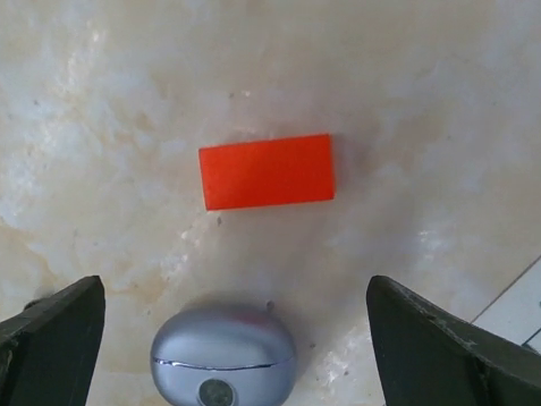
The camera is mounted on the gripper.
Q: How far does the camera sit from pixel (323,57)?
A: approx. 20.1 cm
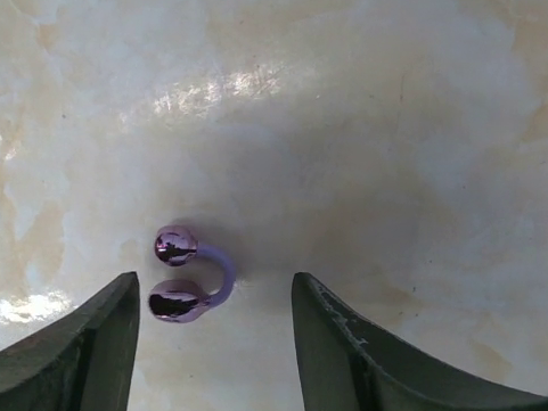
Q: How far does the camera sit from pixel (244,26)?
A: approx. 13.2 cm
